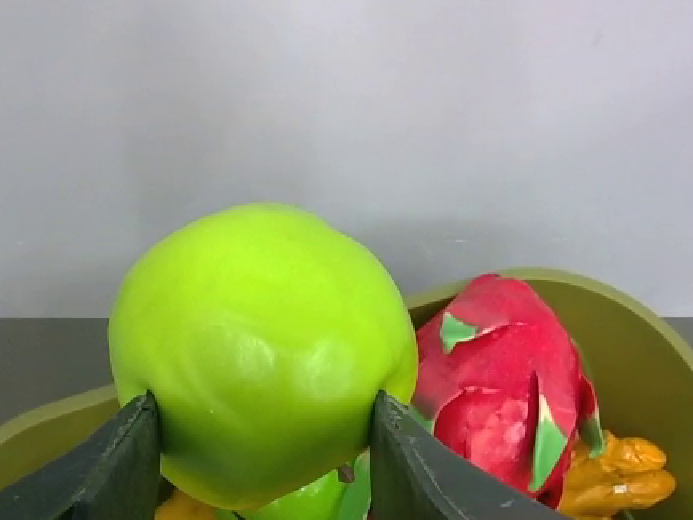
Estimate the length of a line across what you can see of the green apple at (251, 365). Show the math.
True size ~ 7.3 cm
Opposite edges: (181, 489), (331, 226)
Size in the image = sqrt((331 - 181)**2 + (489 - 226)**2) = 303 px
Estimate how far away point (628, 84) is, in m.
0.316
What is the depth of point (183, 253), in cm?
14.4
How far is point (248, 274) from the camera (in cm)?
13.6
